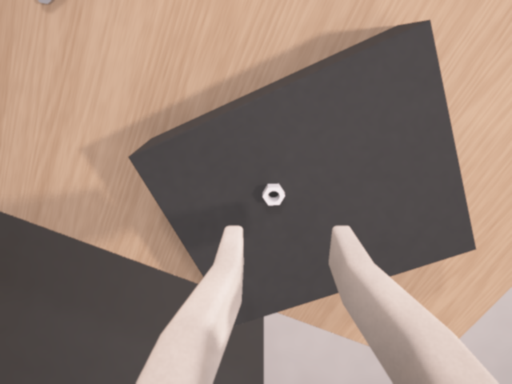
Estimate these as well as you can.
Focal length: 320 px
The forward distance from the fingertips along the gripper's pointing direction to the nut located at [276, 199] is 3.6 cm.
